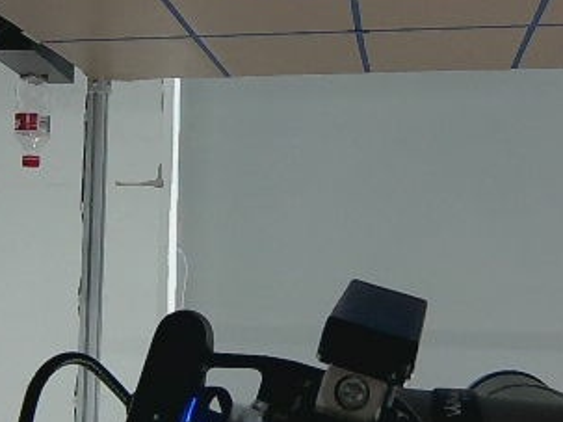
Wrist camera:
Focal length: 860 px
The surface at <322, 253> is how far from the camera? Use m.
2.36
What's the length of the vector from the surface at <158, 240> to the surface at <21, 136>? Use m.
1.01
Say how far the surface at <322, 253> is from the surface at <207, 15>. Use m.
1.30
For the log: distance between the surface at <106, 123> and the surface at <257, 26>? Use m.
0.39
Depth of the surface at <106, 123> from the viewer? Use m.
1.46
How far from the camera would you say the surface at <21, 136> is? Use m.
1.46
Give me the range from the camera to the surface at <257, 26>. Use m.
1.18
